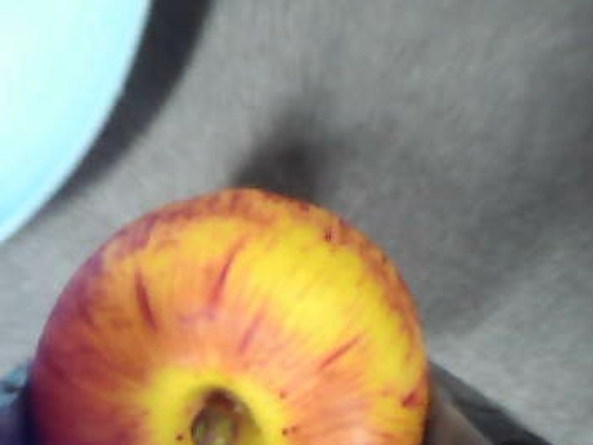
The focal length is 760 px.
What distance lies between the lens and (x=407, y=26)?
0.628ft

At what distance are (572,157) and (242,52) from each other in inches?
3.41

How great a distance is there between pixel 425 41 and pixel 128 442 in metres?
0.124

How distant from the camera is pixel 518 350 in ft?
0.672

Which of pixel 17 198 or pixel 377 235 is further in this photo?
pixel 377 235

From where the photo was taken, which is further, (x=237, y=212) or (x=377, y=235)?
(x=377, y=235)

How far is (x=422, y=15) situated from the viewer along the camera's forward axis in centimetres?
19.1

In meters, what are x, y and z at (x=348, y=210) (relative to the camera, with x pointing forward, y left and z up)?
(0.198, -0.013, 0.003)

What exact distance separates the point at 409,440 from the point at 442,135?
97 mm

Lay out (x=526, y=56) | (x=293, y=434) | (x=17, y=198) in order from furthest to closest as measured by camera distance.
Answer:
(x=526, y=56)
(x=17, y=198)
(x=293, y=434)

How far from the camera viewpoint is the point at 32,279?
0.199m

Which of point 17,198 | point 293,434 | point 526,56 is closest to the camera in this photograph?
point 293,434

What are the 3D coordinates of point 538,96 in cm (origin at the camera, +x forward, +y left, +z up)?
(19.5, -6.0, 3.1)

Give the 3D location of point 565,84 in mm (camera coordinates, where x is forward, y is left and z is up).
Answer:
(195, -66, 34)

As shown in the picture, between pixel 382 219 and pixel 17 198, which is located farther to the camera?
pixel 382 219

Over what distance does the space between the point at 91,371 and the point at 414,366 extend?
51 millimetres

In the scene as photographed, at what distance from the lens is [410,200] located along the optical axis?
0.198 m

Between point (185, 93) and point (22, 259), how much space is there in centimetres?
6.3

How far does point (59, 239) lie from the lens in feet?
0.650

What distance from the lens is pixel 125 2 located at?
0.559 feet

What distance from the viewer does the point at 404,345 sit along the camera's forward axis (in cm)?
12.0

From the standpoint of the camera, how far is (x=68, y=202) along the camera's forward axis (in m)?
0.197

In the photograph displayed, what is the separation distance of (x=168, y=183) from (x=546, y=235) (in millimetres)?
98
